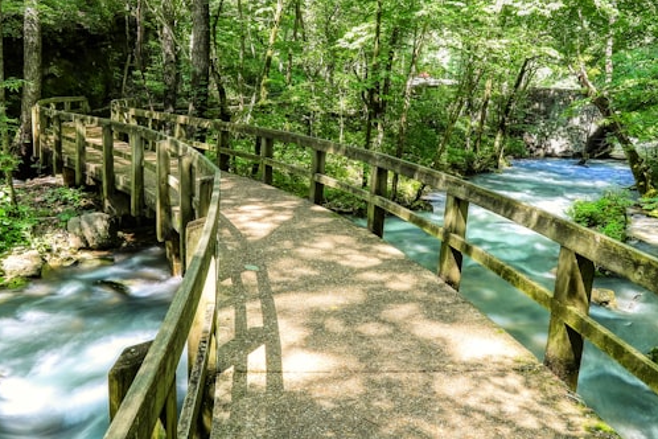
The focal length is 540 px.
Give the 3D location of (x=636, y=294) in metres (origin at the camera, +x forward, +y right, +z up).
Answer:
(10.14, 5.50, -1.30)

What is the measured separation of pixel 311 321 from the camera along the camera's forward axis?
462 cm

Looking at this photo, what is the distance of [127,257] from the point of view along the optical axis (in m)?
10.2

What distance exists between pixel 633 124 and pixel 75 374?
41.8 ft

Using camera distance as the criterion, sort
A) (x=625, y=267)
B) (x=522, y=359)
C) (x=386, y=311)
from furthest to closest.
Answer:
(x=386, y=311), (x=522, y=359), (x=625, y=267)

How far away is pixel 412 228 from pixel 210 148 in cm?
591

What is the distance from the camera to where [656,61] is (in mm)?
8865

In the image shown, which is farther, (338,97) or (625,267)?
(338,97)

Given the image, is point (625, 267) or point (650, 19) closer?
point (625, 267)

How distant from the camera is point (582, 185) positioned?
22471 mm

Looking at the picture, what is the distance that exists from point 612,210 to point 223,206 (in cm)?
997

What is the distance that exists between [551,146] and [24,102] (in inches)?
1064

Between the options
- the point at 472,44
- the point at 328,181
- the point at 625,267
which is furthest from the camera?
the point at 472,44

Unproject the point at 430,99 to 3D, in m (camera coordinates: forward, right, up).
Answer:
(22.34, 4.13, 5.01)

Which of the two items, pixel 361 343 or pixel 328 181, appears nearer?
pixel 361 343

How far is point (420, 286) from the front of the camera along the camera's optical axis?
5.51m

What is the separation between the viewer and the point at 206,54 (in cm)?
1412

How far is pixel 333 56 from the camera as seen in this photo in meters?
16.5

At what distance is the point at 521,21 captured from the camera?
14.2m

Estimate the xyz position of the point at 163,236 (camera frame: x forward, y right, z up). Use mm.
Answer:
(8461, -2609, -231)

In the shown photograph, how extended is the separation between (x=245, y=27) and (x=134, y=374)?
18.4 m

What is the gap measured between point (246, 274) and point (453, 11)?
939 cm

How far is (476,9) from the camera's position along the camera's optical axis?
12204 millimetres
